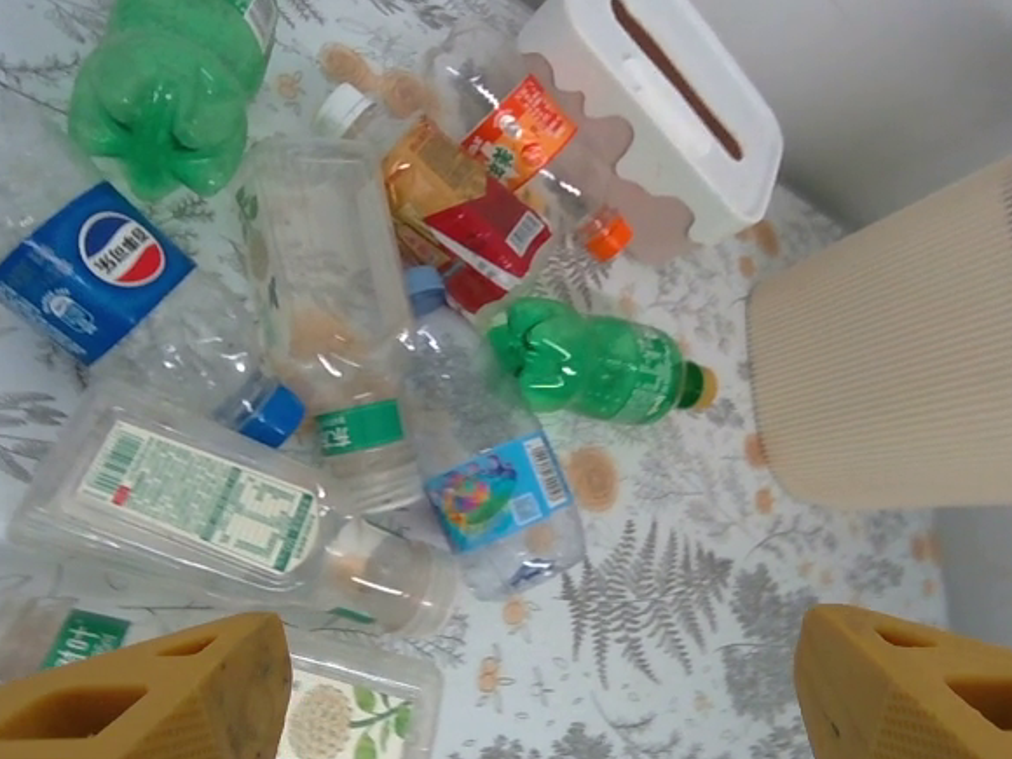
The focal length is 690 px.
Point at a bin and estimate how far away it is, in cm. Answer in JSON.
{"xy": [937, 353], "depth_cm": 43.2}
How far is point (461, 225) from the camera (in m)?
0.339
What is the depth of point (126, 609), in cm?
26.1
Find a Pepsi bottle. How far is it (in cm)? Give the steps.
Pixel: (91, 292)
Edge pixels: (57, 342), (161, 234)
Apparent size = sqrt((161 - 57)^2 + (342 - 234)^2) = 150 px
Real size: about 5.2 cm
Depth = focal length * real size / apparent size = 690 * 5.2 / 150 = 23.9 cm
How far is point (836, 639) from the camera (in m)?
0.082
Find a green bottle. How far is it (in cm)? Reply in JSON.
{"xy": [170, 74], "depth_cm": 25.4}
